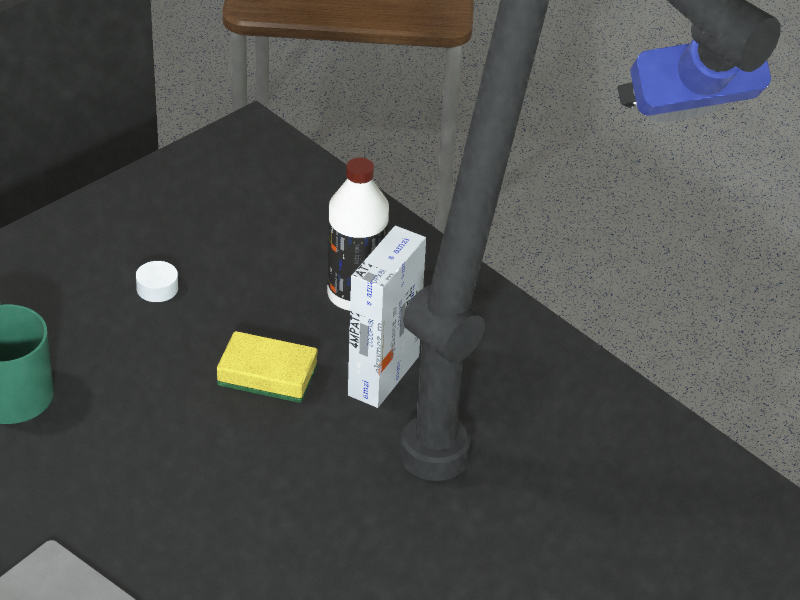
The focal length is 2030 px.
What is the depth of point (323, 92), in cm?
415.7
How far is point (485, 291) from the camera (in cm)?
236.0
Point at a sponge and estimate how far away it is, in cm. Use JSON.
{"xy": [267, 367], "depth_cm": 221.3}
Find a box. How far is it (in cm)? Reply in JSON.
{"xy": [383, 314], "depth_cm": 212.2}
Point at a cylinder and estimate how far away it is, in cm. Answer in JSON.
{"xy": [157, 281], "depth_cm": 232.0}
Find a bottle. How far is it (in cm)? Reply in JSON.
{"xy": [354, 227], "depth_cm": 224.3}
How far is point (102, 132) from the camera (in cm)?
279.9
